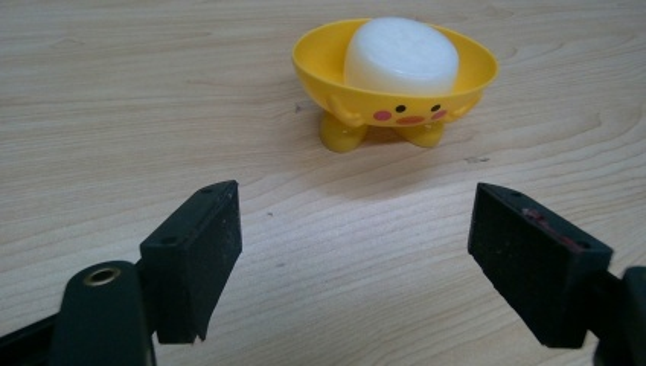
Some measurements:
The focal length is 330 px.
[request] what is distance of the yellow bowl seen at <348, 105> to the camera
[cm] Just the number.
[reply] 18.0
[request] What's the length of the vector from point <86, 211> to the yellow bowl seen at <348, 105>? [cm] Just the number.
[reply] 15.0
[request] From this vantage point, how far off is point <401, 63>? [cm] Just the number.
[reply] 17.8
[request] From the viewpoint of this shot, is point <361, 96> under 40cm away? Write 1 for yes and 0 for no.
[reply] 1
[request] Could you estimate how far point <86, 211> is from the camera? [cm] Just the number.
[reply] 17.3
